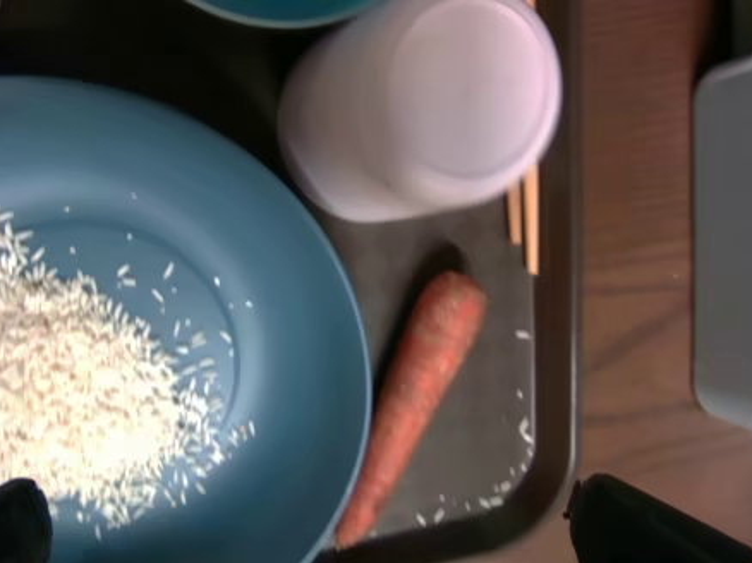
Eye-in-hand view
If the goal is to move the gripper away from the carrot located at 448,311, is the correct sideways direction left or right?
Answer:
Left
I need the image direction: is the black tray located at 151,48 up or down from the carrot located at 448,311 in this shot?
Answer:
Up
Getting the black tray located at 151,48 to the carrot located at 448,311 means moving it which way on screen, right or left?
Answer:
Right
